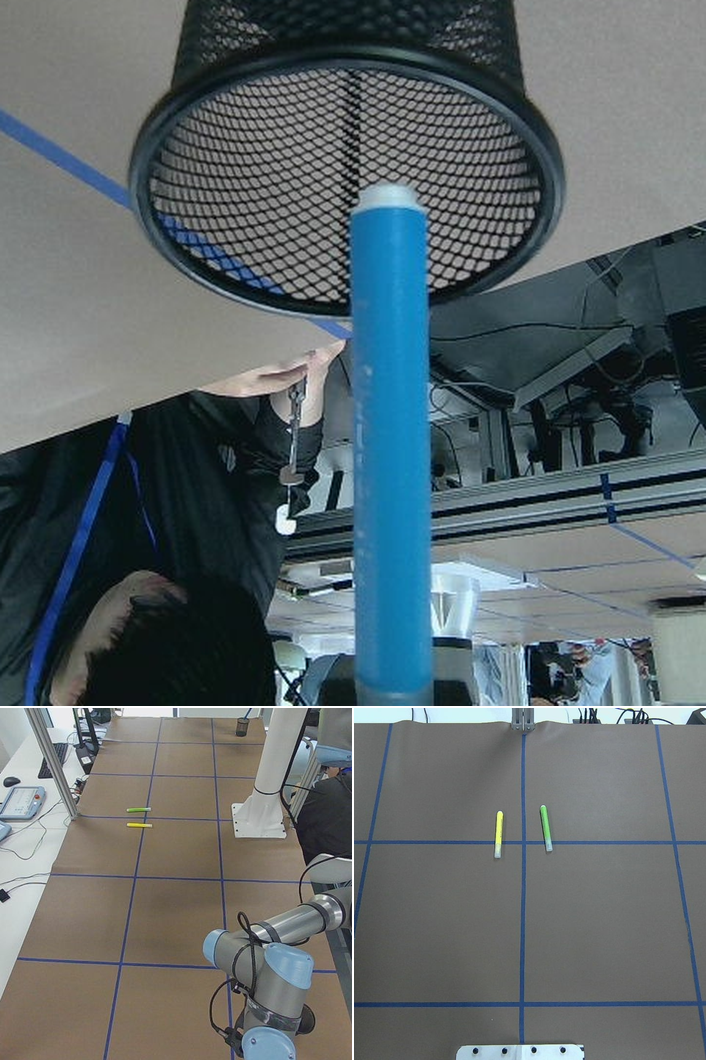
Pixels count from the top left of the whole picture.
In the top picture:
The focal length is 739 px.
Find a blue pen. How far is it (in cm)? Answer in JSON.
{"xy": [393, 451], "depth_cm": 12.7}
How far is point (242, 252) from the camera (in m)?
0.19
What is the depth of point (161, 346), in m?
0.43
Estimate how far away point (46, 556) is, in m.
0.87
